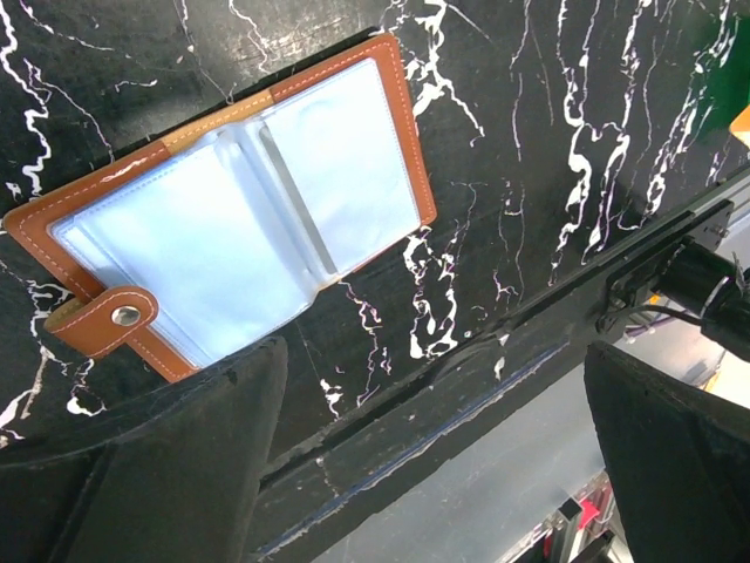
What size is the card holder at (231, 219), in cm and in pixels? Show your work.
Physical size ≈ 16.9 cm
Edge pixels: (49, 319), (415, 137)
Apparent size = √((415 - 49)² + (319 - 137)²) = 409 px
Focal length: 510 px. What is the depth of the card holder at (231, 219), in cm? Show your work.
Distance from the camera = focal length × physical size / apparent size = 510 × 16.9 / 409 = 21.1 cm
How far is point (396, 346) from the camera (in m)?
0.334
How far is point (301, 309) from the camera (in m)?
0.250
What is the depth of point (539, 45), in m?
0.270
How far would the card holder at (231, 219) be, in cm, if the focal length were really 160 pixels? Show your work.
Distance from the camera = focal length × physical size / apparent size = 160 × 16.9 / 409 = 6.6 cm
